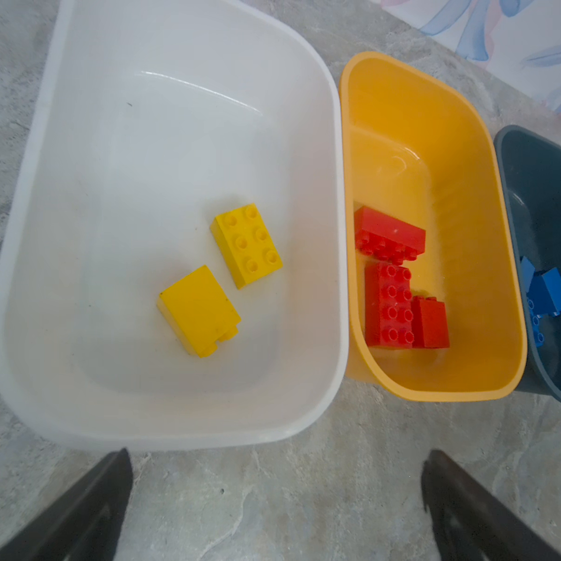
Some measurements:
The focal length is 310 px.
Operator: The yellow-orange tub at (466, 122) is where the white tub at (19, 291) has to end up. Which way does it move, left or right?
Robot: right
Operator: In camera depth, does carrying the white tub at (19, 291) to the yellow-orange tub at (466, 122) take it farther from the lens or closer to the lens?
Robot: farther
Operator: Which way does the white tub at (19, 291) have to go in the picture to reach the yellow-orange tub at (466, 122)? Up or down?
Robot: up
